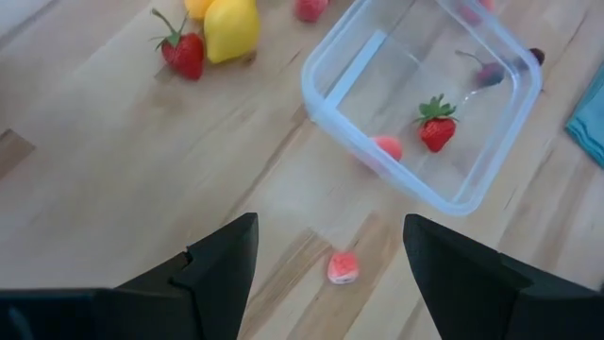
To avoid crossing, the arm entering from the image's right edge should take which object, the loose pink berry at (343, 267) or the strawberry at (435, 131)?
the strawberry

If a sideways scanning beam hits the strawberry at (435, 131) after the loose pink berry at (343, 267), is it travelling toward the left or right?
right

